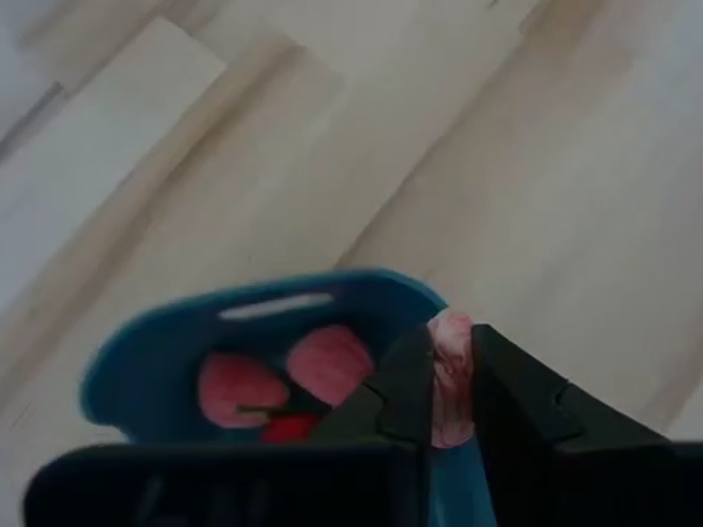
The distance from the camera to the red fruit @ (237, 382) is 6.3 in.
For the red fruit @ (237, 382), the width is 1.1 in.
